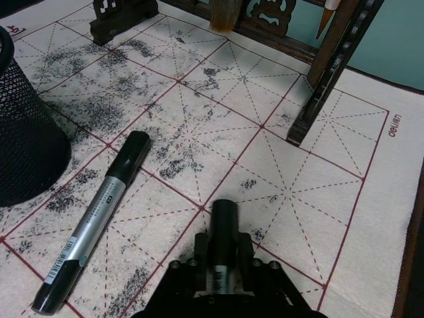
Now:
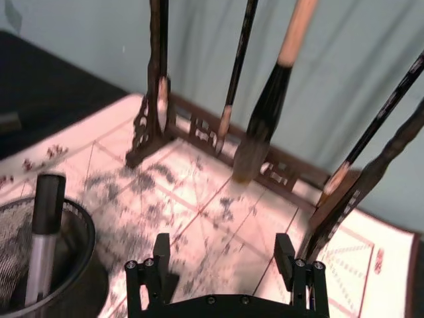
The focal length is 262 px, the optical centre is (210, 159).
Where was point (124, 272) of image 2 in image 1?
[88, 140]
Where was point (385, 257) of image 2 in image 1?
[403, 122]
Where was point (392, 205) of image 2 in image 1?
[416, 64]
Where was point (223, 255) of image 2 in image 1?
[205, 120]
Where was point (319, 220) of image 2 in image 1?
[320, 69]
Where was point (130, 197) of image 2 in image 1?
[97, 71]
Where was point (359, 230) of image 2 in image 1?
[372, 97]
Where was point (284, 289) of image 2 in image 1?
[277, 152]
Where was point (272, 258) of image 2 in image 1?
[264, 123]
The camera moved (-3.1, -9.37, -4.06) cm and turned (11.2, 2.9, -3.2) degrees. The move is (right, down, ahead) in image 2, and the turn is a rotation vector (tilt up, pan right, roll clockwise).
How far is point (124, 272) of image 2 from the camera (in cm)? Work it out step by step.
Same point in image 1: (88, 140)
Lens distortion: small
Without the rotation = (88, 140) rotated by (-11.2, -2.9, 3.2) degrees = (71, 184)
Shift in y = 184 - 272 = -88 px
Pixels from centre = 184 - 159 = 25 px
Depth = (focal length * move down - pixels from centre * move ahead) / shift = (262 * (-9.37) - 25 * (-4.06)) / (-88) = (-2454.94 - (-101.5)) / (-88) = -2353.44 / (-88) = 26.7 cm
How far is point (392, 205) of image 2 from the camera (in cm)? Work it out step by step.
Same point in image 1: (416, 64)
Lens distortion: small
Without the rotation = (416, 64) rotated by (-11.2, -2.9, 3.2) degrees = (390, 131)
Shift in y = 131 - 205 = -74 px
Pixels from centre = 131 - 159 = -28 px
Depth = (focal length * move down - pixels from centre * move ahead) / shift = (262 * (-9.37) - (-28) * (-4.06)) / (-74) = (-2454.94 - 113.68) / (-74) = -2568.62 / (-74) = 34.7 cm
